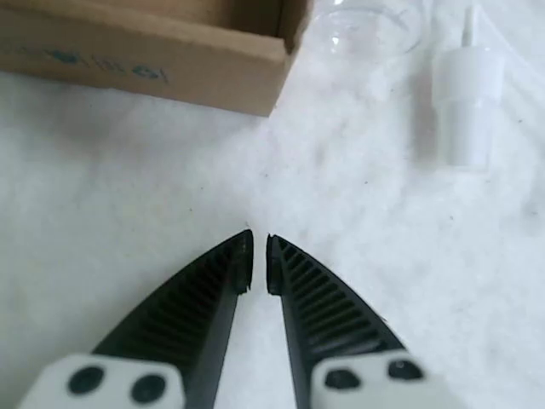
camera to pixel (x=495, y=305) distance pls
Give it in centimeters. 15.3 cm
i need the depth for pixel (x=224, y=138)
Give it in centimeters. 14.4 cm
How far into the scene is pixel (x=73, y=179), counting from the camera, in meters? 0.138 m
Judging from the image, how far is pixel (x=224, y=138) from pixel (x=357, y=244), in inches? 2.6 in
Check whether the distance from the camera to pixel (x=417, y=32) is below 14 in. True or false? true
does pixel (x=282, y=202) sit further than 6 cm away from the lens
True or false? true
